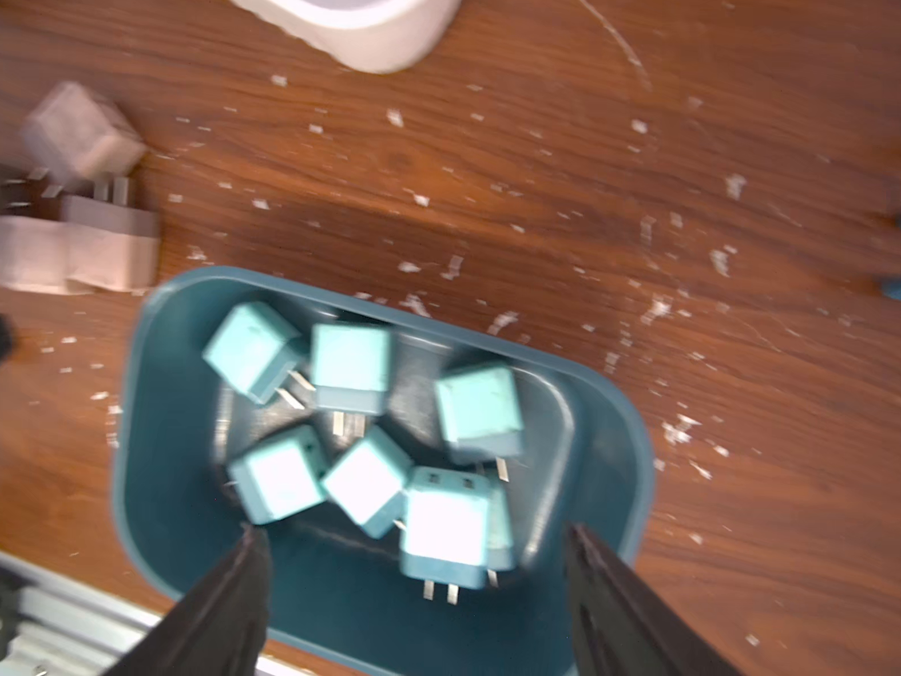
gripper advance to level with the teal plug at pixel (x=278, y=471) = 4.0 inches
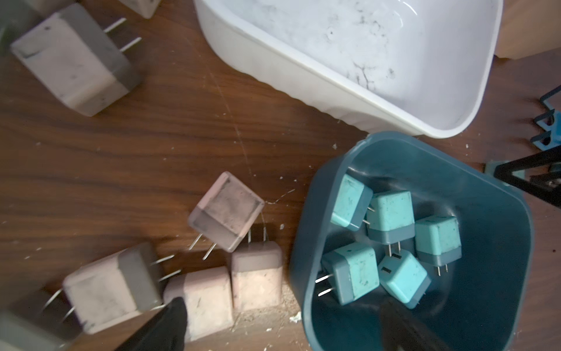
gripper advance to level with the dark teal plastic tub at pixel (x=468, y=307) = 3.1 inches
